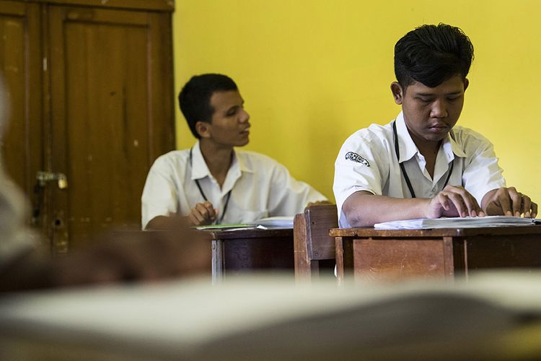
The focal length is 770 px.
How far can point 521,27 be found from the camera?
2.43m

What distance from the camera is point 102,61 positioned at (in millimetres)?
4250

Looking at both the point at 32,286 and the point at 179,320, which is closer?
the point at 179,320

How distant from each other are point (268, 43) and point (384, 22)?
887 mm

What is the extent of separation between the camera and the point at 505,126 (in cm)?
251

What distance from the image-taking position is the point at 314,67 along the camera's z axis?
3.44 meters

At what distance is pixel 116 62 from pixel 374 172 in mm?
2464

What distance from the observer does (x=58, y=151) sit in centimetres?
409

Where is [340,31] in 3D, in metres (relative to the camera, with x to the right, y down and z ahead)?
(0.29, -0.62, 3.24)

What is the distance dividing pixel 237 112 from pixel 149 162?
0.89 meters

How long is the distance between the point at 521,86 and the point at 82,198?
98.4 inches

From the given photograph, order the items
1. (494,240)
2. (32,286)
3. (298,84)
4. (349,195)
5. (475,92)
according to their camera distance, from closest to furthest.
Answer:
(32,286) → (494,240) → (349,195) → (475,92) → (298,84)

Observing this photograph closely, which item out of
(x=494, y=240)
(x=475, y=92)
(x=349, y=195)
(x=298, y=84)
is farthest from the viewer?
(x=298, y=84)

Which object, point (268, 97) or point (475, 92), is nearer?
point (475, 92)

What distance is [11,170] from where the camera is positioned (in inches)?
156

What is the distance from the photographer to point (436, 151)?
2.31 metres

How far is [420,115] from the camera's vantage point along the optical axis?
2.18 metres

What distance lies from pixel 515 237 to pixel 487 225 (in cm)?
8

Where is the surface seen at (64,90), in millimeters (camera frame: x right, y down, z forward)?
(-1098, -479, 4129)

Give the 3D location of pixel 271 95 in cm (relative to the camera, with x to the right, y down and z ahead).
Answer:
(1, -41, 377)

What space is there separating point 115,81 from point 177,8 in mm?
548

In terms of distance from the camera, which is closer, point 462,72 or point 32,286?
point 32,286

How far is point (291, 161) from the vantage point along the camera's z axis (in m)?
3.72
